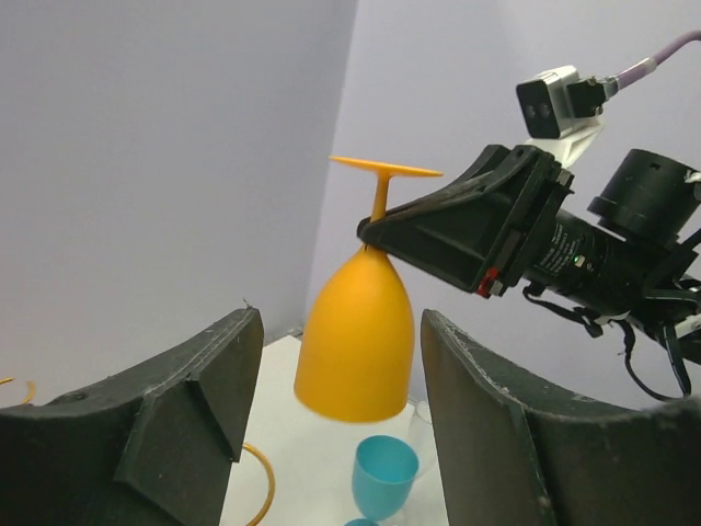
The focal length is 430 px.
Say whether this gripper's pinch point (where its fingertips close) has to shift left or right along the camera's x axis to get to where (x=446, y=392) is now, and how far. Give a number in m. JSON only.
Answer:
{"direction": "right", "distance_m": 0.026}

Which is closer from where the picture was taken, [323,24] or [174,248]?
[174,248]

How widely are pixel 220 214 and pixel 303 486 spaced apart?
1.633 ft

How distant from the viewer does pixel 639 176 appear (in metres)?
0.287

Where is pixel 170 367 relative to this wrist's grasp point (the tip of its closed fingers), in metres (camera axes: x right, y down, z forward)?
(-0.034, 0.005, -0.060)

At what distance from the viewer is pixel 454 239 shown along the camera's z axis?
0.911ft

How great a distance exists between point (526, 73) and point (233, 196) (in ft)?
1.914

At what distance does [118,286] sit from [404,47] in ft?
2.311

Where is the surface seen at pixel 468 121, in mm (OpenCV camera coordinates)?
(221, -285, 835)

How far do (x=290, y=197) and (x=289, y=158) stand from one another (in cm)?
8.9

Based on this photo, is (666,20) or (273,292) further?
(273,292)

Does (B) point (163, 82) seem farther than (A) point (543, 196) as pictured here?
Yes

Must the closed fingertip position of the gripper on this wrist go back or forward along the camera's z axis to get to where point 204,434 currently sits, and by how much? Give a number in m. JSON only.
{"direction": "back", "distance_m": 0.057}

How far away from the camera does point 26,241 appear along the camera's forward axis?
556 millimetres

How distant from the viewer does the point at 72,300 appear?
0.636 metres

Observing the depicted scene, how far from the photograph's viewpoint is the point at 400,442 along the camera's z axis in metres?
0.587

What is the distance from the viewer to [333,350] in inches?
10.60

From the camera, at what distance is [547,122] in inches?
11.24

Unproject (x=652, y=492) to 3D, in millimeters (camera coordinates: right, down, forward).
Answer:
(26, 20, 37)

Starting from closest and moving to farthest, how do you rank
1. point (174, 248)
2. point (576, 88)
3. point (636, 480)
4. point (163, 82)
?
point (636, 480) < point (576, 88) < point (163, 82) < point (174, 248)

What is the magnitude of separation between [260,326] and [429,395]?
59 mm

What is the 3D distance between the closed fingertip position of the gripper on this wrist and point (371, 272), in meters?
0.127

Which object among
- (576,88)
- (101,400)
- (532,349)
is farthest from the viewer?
(532,349)

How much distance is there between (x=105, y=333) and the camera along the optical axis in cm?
70.1

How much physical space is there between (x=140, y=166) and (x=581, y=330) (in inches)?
31.22

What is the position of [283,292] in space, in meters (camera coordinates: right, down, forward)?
(-0.176, 0.061, 1.051)

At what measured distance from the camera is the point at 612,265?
0.959ft
